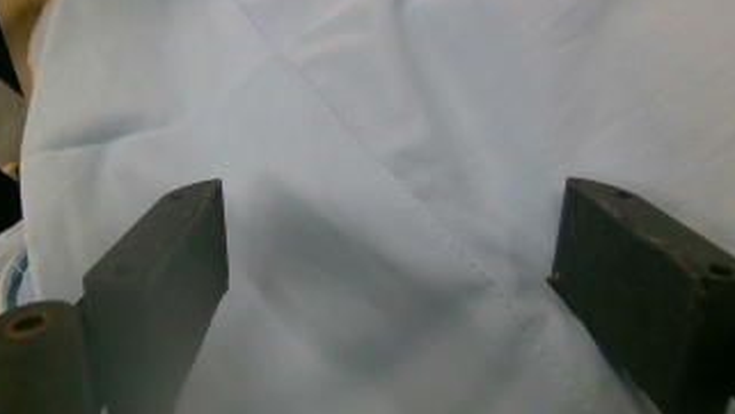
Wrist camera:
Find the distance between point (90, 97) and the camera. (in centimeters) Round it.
17 cm, roughly.
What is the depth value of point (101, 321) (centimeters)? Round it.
About 6 cm from the camera.
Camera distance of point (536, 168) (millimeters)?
106 mm or so.
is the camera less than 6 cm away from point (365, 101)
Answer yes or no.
No.
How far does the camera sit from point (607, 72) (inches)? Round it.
Depth: 4 in.
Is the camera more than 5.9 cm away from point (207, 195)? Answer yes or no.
Yes.
